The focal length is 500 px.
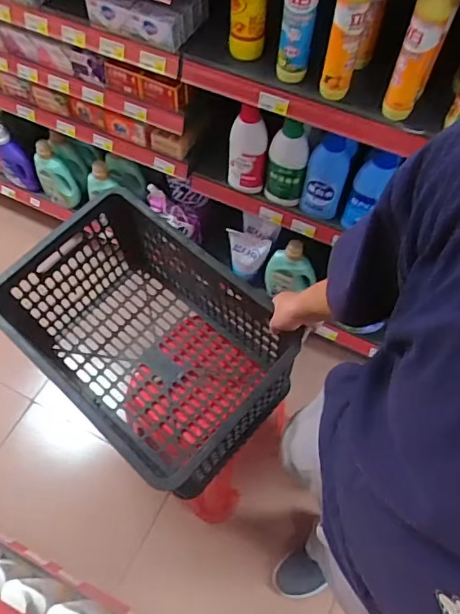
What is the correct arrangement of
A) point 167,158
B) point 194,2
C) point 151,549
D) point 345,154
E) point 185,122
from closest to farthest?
point 194,2 < point 345,154 < point 185,122 < point 167,158 < point 151,549

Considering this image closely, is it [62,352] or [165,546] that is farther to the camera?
[165,546]

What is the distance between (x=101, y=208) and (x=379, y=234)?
0.756 meters

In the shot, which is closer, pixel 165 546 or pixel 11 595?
pixel 11 595

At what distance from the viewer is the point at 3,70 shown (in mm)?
1345

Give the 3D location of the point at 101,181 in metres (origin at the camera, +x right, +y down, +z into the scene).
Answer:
(-0.409, -0.399, 1.573)

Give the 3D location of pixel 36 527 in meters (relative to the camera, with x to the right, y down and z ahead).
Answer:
(-0.598, 0.682, 1.520)

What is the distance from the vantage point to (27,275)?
3.128 feet

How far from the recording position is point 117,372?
1.095 m

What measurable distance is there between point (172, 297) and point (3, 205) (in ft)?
3.916

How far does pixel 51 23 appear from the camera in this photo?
1.085 metres

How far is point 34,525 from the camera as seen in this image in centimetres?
151.7

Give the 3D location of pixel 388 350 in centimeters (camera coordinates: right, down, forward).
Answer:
(11.6, 3.2, 36.8)

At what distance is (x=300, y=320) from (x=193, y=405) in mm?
394

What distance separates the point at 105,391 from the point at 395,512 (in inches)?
32.09

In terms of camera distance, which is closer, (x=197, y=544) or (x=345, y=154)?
(x=345, y=154)

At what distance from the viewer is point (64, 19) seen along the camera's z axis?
104.6 cm

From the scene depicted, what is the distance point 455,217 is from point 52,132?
1.526 m

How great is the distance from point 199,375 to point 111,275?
1.075ft

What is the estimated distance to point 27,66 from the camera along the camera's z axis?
1.280 meters

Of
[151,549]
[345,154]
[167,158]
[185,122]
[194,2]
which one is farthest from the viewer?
[151,549]

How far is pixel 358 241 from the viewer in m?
0.412

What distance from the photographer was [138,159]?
1.400 meters
